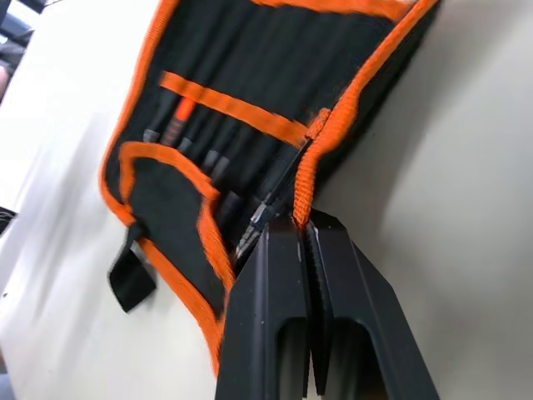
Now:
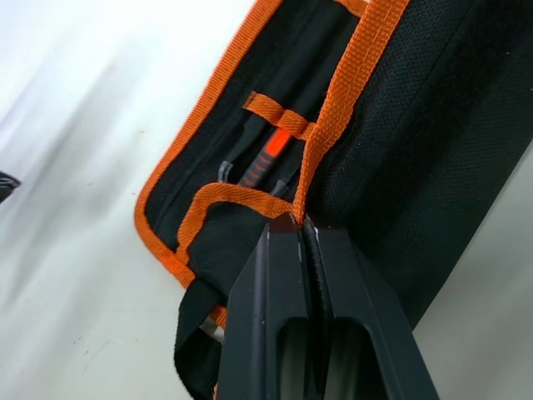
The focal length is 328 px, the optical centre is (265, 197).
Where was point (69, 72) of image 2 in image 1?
[63, 120]
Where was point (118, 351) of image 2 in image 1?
[113, 328]
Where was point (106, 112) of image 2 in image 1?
[90, 142]
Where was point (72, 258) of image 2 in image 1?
[76, 266]
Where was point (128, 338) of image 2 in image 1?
[119, 315]
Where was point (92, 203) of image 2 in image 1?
[86, 217]
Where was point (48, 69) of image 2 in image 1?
[49, 124]
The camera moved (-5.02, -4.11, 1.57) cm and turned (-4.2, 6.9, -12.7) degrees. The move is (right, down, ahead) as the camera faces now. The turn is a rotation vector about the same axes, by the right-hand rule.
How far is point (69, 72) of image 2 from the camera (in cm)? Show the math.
In image 1: (63, 120)
Lens distortion: small
Without the rotation = (63, 120) rotated by (4.2, -6.9, 12.7) degrees = (26, 34)
Shift in x = 26 - 69 = -43 px
Pixels from centre = 26 - 265 = -239 px
Depth = (focal length * move right - pixels from centre * move ahead) / shift = (328 * (-5.02) - (-239) * 1.57) / (-43) = (-1646.56 - (-375.23)) / (-43) = -1271.33 / (-43) = 29.6 cm
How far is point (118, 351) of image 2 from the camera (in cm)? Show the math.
In image 1: (113, 328)
Lens distortion: small
Without the rotation = (113, 328) rotated by (4.2, -6.9, 12.7) degrees = (42, 267)
Shift in y = 267 - 351 = -84 px
Pixels from centre = 267 - 197 = 70 px
Depth = (focal length * move down - pixels from centre * move ahead) / shift = (328 * (-4.11) - 70 * 1.57) / (-84) = (-1348.08 - 109.9) / (-84) = -1457.98 / (-84) = 17.4 cm
